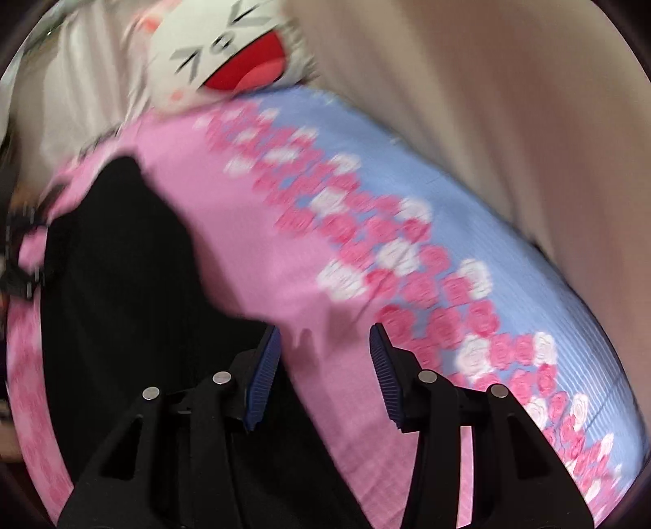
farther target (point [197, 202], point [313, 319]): Point [197, 202]
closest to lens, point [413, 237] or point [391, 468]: Point [391, 468]
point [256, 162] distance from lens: 308 millimetres
